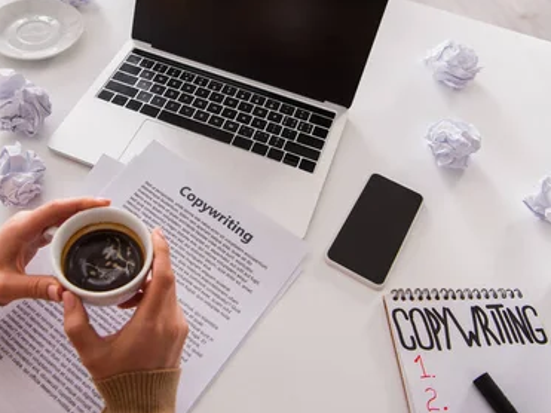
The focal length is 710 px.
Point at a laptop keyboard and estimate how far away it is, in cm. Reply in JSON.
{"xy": [220, 109], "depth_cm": 79.0}
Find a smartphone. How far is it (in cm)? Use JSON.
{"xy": [375, 231], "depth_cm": 70.2}
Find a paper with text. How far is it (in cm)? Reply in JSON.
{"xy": [207, 296], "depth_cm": 64.9}
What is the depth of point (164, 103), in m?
0.792
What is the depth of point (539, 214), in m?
0.723
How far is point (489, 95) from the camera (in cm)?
83.8
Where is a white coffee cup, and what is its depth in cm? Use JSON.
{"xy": [106, 220], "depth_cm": 58.3}
